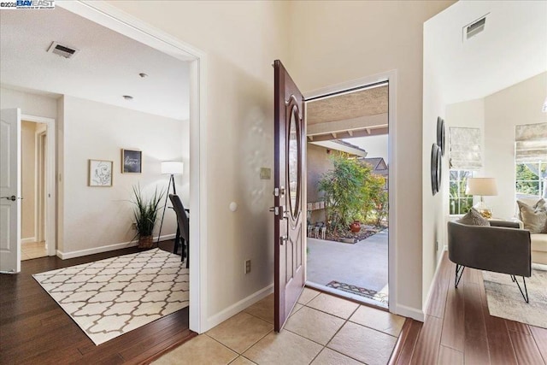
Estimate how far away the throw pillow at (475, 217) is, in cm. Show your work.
Endpoints: (457, 221), (489, 221)
Physical size ≈ 36.7 cm
Size in the image = 489 − 457 = 32 px
Focal length ≈ 250 px
Depth = focal length × physical size ÷ size in the image = 250 × 36.7 ÷ 32 = 286.7 cm
